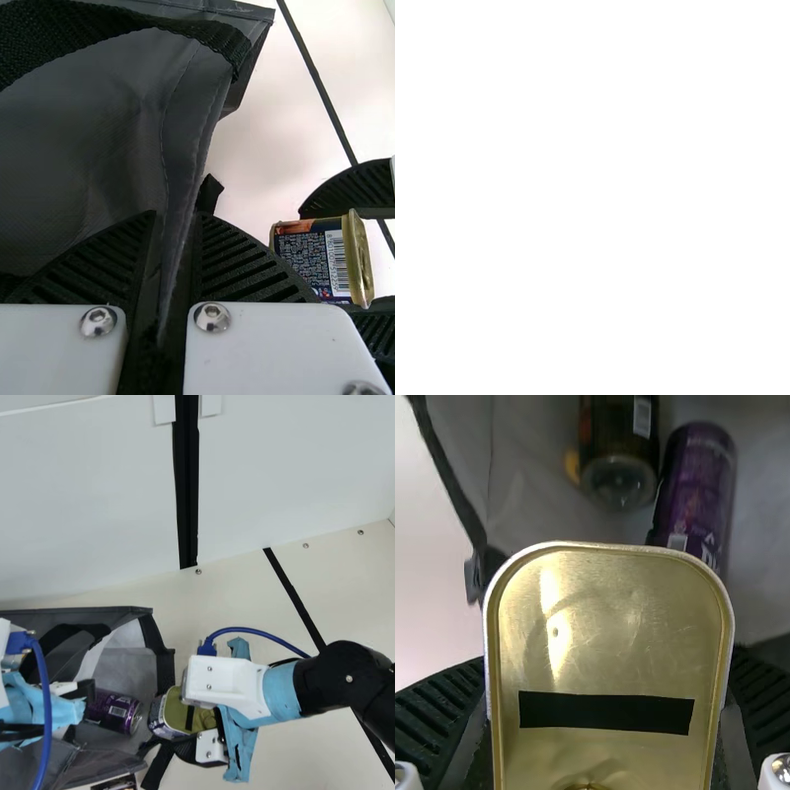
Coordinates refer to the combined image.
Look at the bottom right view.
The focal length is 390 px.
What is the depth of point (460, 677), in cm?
9.9
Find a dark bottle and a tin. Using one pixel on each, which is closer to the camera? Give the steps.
Dark bottle: pixel (619, 453), depth: about 27.7 cm
Tin: pixel (609, 622), depth: about 9.0 cm
Compare the depths: 9.0 < 27.7
Answer: tin
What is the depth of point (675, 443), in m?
0.293
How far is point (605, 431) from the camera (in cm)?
28.0
